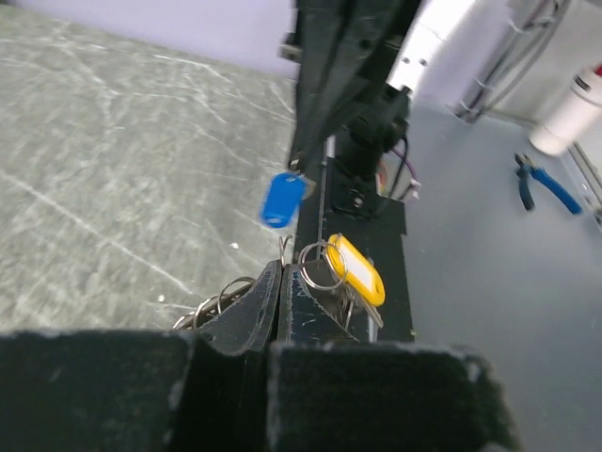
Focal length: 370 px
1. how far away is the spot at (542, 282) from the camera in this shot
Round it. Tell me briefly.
0.53 m from the camera.
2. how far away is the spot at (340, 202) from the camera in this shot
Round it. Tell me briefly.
0.52 m from the camera.
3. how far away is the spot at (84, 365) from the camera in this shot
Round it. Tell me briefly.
0.03 m from the camera.
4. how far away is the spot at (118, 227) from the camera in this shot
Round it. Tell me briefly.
0.43 m from the camera.
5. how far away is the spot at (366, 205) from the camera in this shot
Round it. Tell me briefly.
0.53 m from the camera.
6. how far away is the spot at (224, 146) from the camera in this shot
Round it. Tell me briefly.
0.56 m from the camera.
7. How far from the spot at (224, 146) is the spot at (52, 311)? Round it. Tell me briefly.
The distance is about 0.32 m.
